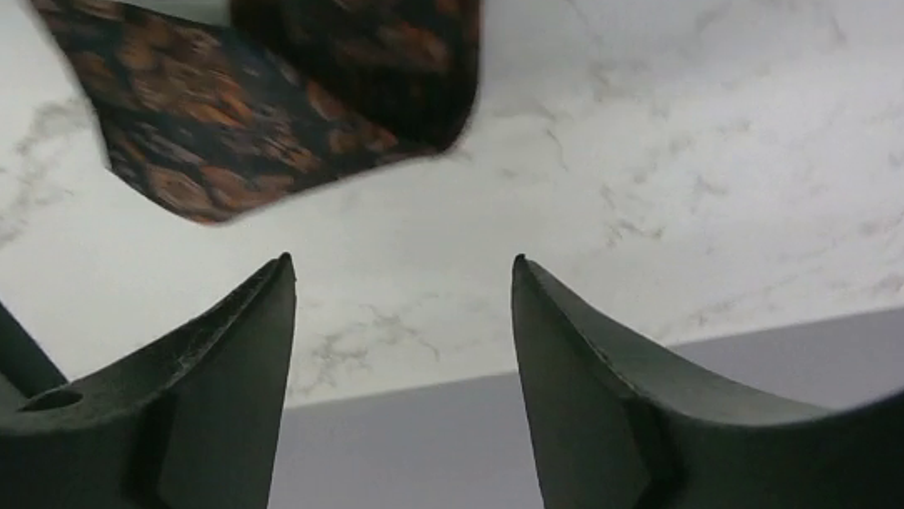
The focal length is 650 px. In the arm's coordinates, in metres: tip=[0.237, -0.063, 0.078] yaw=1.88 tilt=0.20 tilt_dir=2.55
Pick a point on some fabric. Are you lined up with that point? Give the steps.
Fabric: pixel (339, 75)
Spot straight below the gripper: (369, 124)
Offset right in the image ≈ -0.007 m
Offset up in the image ≈ 0.016 m
Image right, in the arm's axes = (cos(yaw), sin(yaw)) = (cos(1.88), sin(1.88)) = (-0.304, 0.953)
Image up, in the arm's axes = (-sin(yaw), cos(yaw)) = (-0.953, -0.304)
Move = offset right * image right + offset up * image up = -0.007 * (-0.304, 0.953) + 0.016 * (-0.953, -0.304) = (-0.013, -0.012) m
New position = tip + move = (0.237, -0.063) + (-0.013, -0.012) = (0.224, -0.075) m
Length of the move = sqrt((-0.013)^2 + (-0.012)^2) = 0.018 m
Lined up (within 0.02 m)? 0.018 < 0.02, so yes
